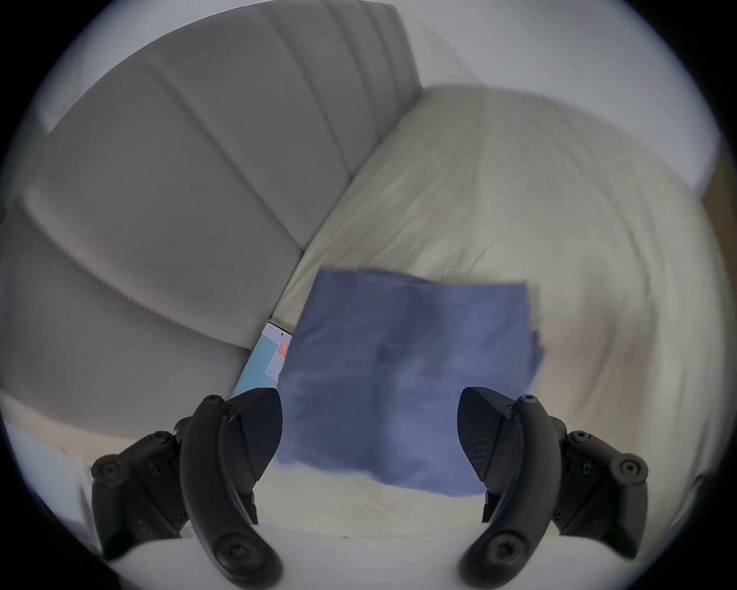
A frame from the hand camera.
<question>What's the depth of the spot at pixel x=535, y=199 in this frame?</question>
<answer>25.3 cm</answer>
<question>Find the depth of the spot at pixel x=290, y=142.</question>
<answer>22.9 cm</answer>
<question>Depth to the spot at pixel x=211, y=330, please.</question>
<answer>21.4 cm</answer>
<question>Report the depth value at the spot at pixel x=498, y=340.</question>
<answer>19.5 cm</answer>
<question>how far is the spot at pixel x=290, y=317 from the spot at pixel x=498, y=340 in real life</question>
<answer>25.1 cm</answer>
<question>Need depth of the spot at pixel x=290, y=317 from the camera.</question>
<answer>27.7 cm</answer>
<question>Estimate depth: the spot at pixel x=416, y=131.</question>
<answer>41.0 cm</answer>
